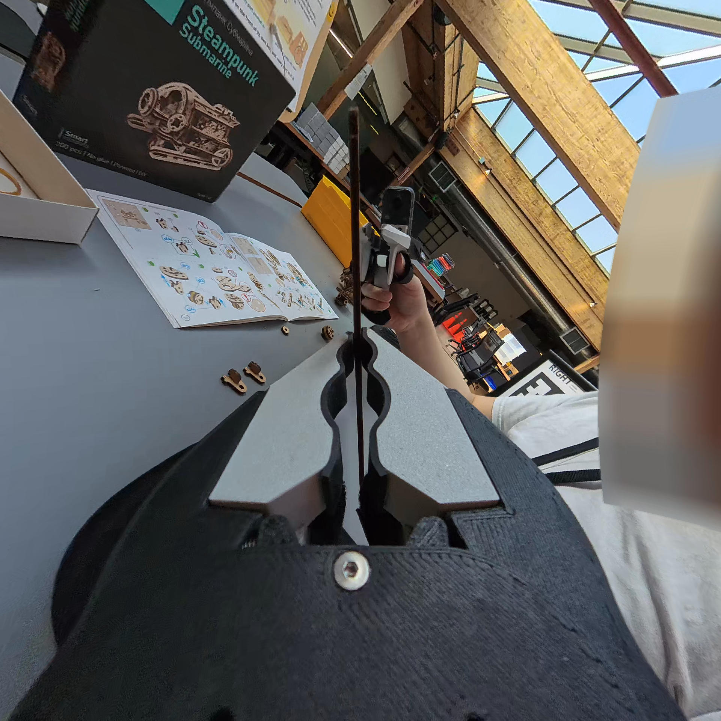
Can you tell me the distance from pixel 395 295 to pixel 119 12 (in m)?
0.337

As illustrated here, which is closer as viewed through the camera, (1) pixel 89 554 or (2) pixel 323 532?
(1) pixel 89 554

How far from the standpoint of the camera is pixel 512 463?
7.2cm

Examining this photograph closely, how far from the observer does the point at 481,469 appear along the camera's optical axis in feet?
0.233

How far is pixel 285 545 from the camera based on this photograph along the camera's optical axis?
5.6cm

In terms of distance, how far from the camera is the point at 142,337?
203 millimetres

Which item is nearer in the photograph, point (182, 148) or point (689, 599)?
point (689, 599)

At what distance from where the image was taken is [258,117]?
0.340 m

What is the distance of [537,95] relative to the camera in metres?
3.625

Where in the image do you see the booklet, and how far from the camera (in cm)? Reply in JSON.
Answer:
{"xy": [218, 269], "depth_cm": 30.3}

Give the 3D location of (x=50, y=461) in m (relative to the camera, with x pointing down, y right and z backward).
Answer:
(0.044, -0.134, -0.131)

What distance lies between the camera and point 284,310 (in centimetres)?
37.1

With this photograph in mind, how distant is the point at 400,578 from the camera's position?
49mm

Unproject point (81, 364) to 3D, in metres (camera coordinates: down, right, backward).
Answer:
(0.002, -0.151, -0.164)

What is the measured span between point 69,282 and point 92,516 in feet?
0.476

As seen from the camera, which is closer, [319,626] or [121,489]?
[319,626]

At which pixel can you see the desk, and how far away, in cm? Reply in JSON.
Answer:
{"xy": [97, 390], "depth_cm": 16.2}

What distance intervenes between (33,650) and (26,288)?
0.169 m

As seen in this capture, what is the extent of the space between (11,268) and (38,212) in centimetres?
3.5
